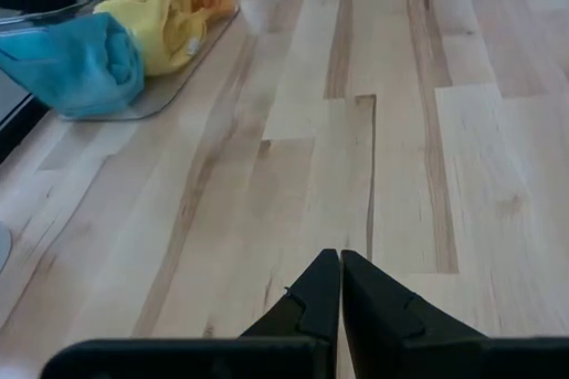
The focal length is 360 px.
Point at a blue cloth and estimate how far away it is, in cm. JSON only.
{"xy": [73, 60], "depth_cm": 31.7}
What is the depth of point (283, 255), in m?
0.210
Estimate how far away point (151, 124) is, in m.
0.328
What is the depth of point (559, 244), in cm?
17.7
